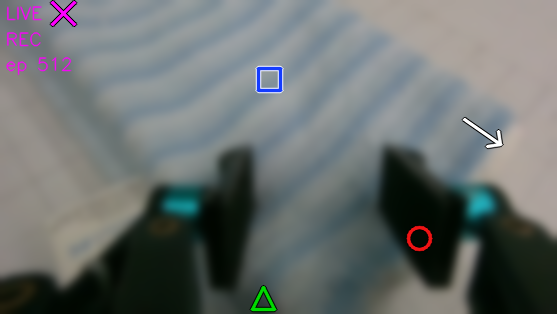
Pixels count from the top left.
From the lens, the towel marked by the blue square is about 151 mm away.
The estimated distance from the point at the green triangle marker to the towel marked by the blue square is 98 mm.
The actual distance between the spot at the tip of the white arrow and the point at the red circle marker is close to 70 mm.
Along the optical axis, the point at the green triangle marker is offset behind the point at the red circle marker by 21 mm.
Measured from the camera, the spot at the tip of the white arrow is 116 mm away.
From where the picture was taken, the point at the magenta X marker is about 158 mm away.
